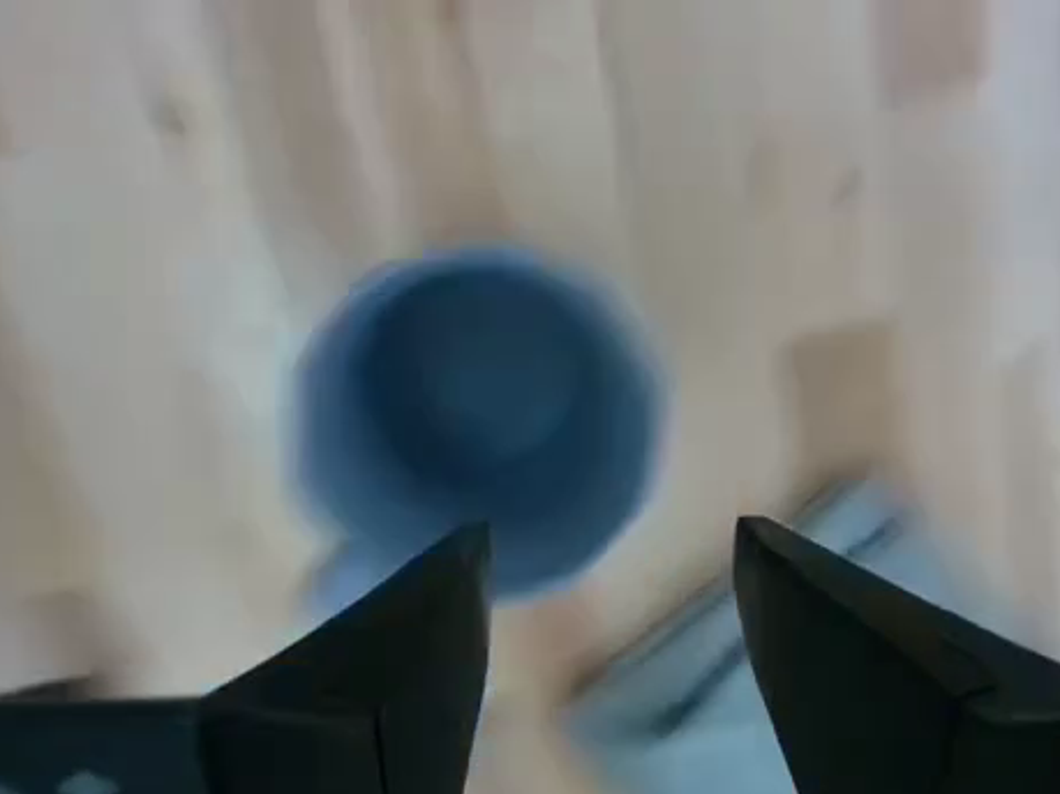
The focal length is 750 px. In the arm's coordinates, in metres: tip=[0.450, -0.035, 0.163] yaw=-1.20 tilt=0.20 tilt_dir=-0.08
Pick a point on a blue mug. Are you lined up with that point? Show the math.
Blue mug: pixel (479, 391)
Spot straight below the gripper: (534, 410)
Gap right in the picture ≈ -0.018 m
Gap up in the picture ≈ 0.006 m
Picture right, in the arm's axes = (cos(yaw), sin(yaw)) = (cos(-1.20), sin(-1.20)) = (0.362, -0.932)
Picture up, in the arm's axes = (-sin(yaw), cos(yaw)) = (0.932, 0.362)
Move = gap right × picture right + gap up × picture up = -0.018 × (0.362, -0.932) + 0.006 × (0.932, 0.362) = (-0.001, 0.019) m
Goal = tip + move = (0.450, -0.035) + (-0.001, 0.019) = (0.449, -0.016) m
Distance to move = √((-0.001)² + 0.019²) = 0.019 m
Lined up (within 0.02 m)? 0.019 < 0.02, so yes
